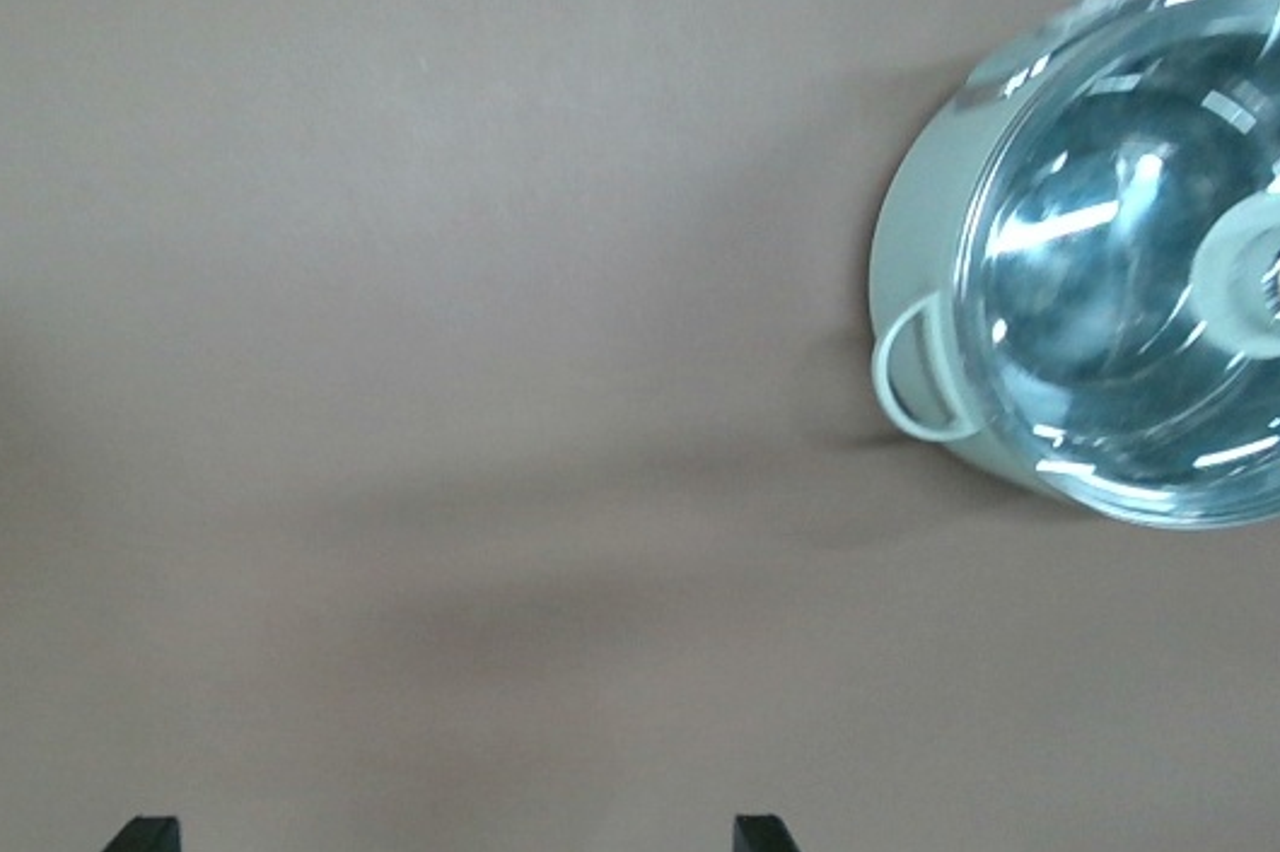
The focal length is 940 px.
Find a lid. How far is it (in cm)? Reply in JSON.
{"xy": [1121, 266], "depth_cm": 51.9}
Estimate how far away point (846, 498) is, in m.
0.582
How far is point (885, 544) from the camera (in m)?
0.588
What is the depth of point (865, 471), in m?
0.578
